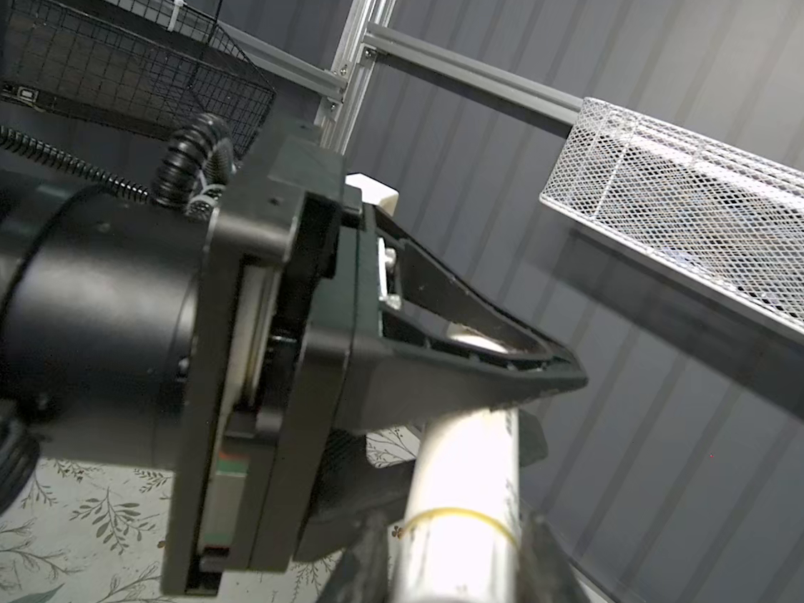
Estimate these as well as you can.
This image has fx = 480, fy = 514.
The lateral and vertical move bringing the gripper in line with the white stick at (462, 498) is 0.3 centimetres to the right and 0.3 centimetres up.
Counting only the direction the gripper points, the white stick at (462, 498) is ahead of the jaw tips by 0.6 centimetres.
